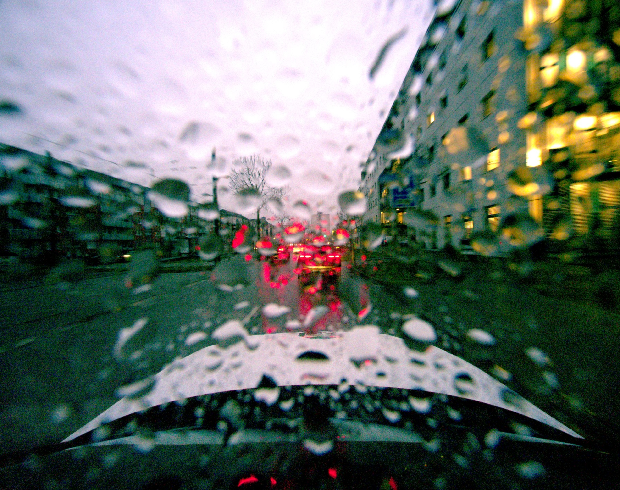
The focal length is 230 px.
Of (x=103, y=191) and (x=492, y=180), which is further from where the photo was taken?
(x=103, y=191)

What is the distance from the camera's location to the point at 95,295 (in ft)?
24.2

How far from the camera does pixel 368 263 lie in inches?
623

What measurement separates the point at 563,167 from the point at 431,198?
1092 centimetres

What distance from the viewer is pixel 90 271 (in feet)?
48.3

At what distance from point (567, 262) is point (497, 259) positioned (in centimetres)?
276

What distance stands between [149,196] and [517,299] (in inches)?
2674

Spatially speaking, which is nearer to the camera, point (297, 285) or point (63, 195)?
point (297, 285)

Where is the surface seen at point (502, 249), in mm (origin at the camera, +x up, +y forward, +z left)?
(-374, 13764, -11154)

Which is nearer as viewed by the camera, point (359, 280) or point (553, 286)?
point (553, 286)

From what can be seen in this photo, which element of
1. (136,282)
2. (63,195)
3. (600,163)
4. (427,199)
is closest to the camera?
(136,282)

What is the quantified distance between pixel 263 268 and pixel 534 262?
54.6 ft

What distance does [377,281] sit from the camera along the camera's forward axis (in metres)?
9.26

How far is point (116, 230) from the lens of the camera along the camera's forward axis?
46638mm

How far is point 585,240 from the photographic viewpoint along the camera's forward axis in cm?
1199

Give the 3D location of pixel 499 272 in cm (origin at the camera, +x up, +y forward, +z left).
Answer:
(-107, 860, -687)

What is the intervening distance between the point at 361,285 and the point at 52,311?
862cm

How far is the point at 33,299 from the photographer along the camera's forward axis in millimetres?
6947

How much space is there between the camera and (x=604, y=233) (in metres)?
12.0

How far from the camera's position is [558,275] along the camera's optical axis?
25.1 ft

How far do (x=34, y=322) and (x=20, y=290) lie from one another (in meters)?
6.01

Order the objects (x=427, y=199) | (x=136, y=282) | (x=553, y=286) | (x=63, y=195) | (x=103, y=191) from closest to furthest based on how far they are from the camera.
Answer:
(x=553, y=286), (x=136, y=282), (x=427, y=199), (x=63, y=195), (x=103, y=191)

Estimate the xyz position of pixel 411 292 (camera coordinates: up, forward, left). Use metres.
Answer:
(-1.46, 6.95, -2.90)
